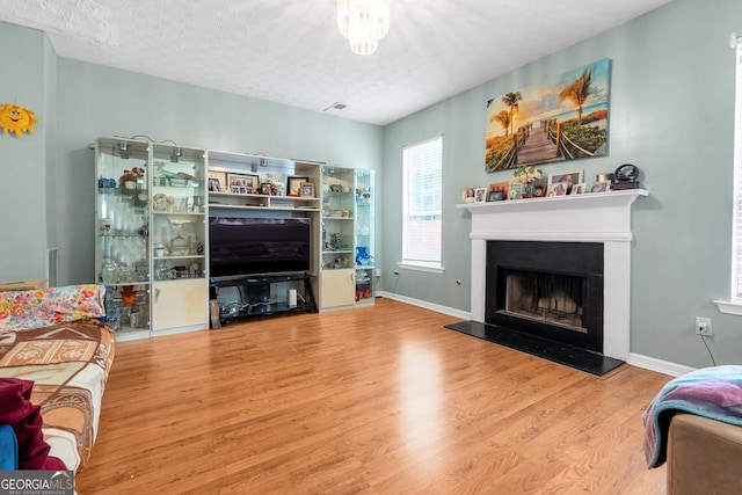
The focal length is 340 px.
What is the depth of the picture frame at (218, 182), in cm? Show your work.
Endpoints: (217, 170), (217, 191)
Actual size ≈ 26.1 cm
Size in pixels = 191 - 170 = 21 px
Distance from the camera = focal length * actual size / size in pixels = 340 * 26.1 / 21 = 422.6 cm
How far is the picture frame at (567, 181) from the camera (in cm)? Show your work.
Endpoints: (547, 185), (582, 181)
Actual size ≈ 33.8 cm
Size in pixels = sqrt((582 - 547)^2 + (185 - 181)^2) = 35 px
Distance from the camera = focal length * actual size / size in pixels = 340 * 33.8 / 35 = 328.3 cm
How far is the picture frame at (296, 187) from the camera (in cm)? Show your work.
Endpoints: (287, 181), (308, 181)
Actual size ≈ 30.4 cm
Size in pixels = 308 - 287 = 21 px
Distance from the camera = focal length * actual size / size in pixels = 340 * 30.4 / 21 = 492.2 cm
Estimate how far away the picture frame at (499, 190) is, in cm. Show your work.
Endpoints: (487, 191), (508, 191)
Actual size ≈ 23.5 cm
Size in pixels = 508 - 487 = 21 px
Distance from the camera = focal length * actual size / size in pixels = 340 * 23.5 / 21 = 380.5 cm
